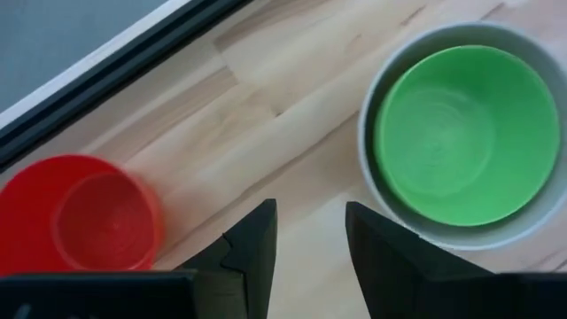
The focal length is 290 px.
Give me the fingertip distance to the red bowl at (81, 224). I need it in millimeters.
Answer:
233 mm
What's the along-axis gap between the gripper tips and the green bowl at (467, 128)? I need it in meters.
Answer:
0.13 m
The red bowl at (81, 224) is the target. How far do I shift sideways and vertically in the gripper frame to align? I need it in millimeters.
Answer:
Left by 187 mm; down by 79 mm
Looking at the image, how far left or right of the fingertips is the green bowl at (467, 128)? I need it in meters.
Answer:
Right by 0.14 m
